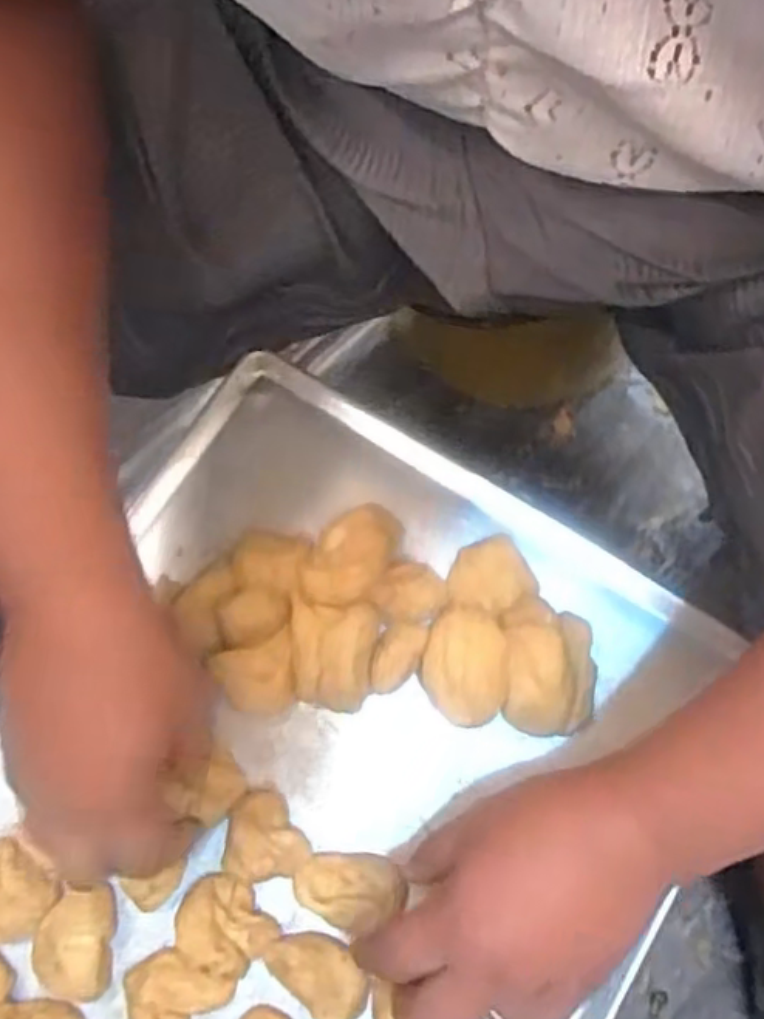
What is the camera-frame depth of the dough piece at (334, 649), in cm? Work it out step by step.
Opposite edges: (337, 606), (337, 712)
Actual size across the line of sight ≈ 5.2 cm
Apparent size = 712 - 606 = 106 px
Focal length ≈ 910 px
Depth = focal length × actual size / apparent size = 910 × 5.2 / 106 = 44.6 cm
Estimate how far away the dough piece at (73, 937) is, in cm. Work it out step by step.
Opposite edges: (79, 889), (68, 1002)
Actual size across the line of sight ≈ 5.1 cm
Apparent size = √((79 - 68)² + (1002 - 889)²) = 114 px
Depth = focal length × actual size / apparent size = 910 × 5.1 / 114 = 40.7 cm
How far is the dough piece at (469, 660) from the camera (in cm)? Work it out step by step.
Opposite edges: (465, 606), (465, 728)
Actual size across the line of sight ≈ 6.0 cm
Apparent size = 728 - 606 = 122 px
Depth = focal length × actual size / apparent size = 910 × 6.0 / 122 = 44.8 cm
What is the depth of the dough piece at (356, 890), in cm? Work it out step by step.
Opposite edges: (293, 890), (406, 890)
Actual size across the line of sight ≈ 5.3 cm
Apparent size = 406 - 293 = 113 px
Depth = focal length × actual size / apparent size = 910 × 5.3 / 113 = 42.7 cm
